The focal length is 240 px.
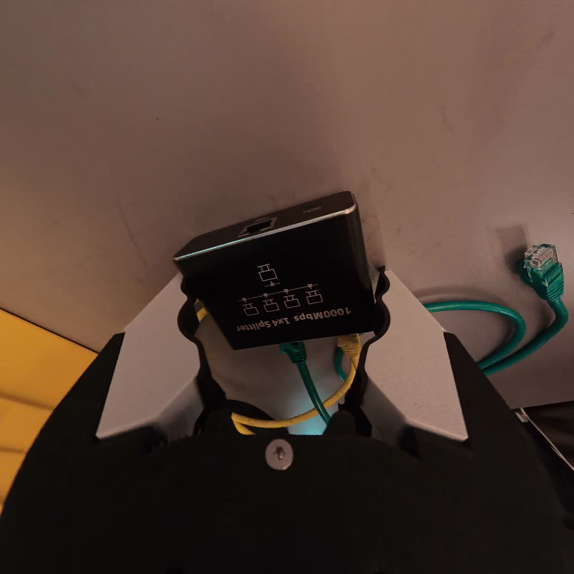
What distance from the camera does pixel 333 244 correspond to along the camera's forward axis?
0.101 m

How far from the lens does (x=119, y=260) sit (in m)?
0.143

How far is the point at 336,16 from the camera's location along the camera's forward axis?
0.250 feet

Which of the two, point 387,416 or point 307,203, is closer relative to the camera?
point 387,416

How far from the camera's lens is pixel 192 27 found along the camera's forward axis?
78 millimetres

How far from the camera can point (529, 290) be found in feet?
0.524

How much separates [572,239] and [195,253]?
20.0cm

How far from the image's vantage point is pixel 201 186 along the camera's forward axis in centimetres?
11.3

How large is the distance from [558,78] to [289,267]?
4.67 inches

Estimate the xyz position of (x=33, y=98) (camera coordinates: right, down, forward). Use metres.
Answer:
(-0.095, -0.071, 0.090)

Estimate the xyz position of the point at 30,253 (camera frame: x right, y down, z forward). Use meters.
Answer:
(-0.148, -0.020, 0.139)

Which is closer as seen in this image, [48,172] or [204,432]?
[204,432]

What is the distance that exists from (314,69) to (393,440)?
121mm

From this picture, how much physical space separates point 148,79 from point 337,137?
7.3cm

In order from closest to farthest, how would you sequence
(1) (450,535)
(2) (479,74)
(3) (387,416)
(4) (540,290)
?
(1) (450,535) < (3) (387,416) < (2) (479,74) < (4) (540,290)

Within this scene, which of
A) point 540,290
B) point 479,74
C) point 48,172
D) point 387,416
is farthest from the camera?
point 540,290

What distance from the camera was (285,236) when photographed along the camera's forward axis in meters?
0.101

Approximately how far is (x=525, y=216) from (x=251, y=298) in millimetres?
146

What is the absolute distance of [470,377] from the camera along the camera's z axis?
0.229ft

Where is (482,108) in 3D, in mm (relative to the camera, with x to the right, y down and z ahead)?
(75, -69, 92)

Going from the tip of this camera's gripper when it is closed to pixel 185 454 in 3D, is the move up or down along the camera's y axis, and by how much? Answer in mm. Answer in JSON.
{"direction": "down", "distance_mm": 49}

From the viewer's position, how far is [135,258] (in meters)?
0.142

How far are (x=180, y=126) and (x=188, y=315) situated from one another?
0.076 metres

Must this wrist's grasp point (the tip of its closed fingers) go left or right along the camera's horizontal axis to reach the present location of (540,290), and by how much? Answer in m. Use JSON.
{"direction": "right", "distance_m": 0.146}

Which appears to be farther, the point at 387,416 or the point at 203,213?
the point at 203,213

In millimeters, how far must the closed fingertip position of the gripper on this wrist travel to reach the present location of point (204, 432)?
109

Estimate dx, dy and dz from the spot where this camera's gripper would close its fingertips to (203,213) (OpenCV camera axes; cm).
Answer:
(-4.2, -2.3, -3.0)
